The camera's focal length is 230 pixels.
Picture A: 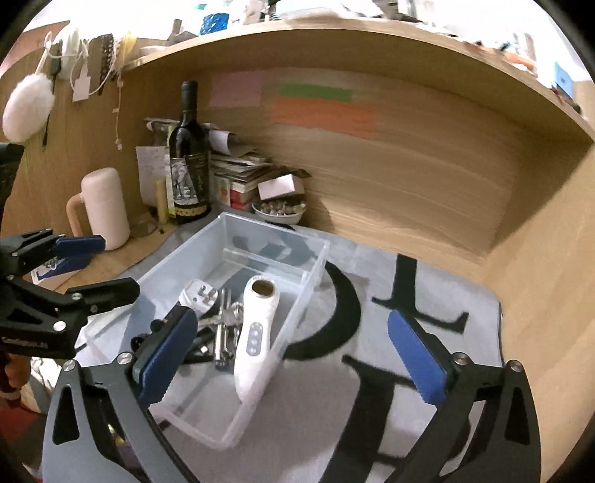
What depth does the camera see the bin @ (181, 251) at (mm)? 254 mm
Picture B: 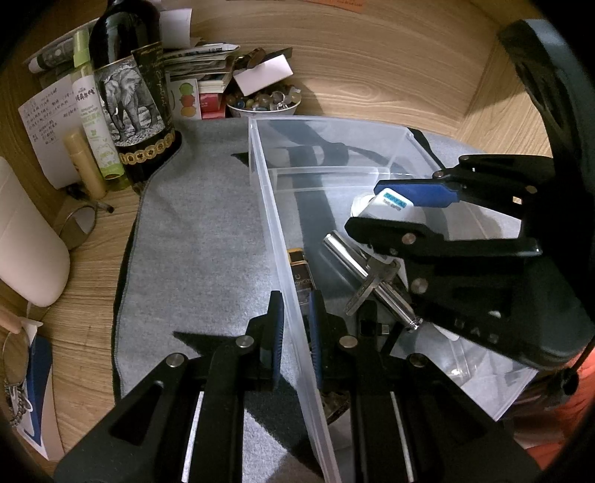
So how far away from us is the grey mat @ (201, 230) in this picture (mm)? 191 mm
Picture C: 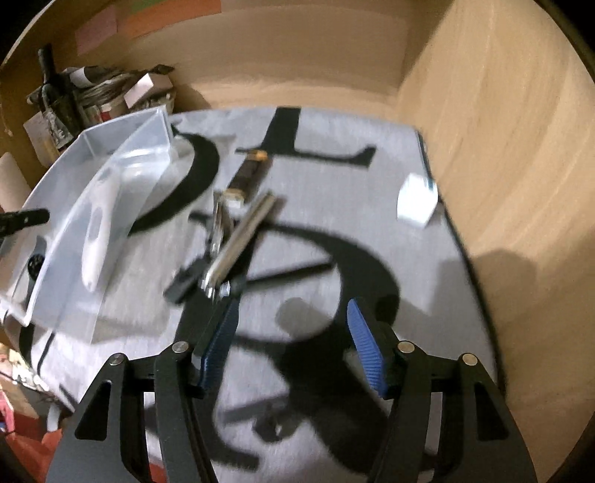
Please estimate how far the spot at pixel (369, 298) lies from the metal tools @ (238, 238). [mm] 108 mm
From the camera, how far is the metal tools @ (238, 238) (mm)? 174 mm
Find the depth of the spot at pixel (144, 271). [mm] 167 mm
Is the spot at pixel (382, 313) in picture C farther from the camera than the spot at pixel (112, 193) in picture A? No
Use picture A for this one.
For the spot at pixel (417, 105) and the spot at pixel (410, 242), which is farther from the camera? The spot at pixel (410, 242)
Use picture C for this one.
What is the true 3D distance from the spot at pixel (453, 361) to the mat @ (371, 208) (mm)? 168 mm
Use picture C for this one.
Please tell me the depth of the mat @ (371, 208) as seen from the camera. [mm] 210 mm
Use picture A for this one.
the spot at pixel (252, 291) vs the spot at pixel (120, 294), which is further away The spot at pixel (252, 291)
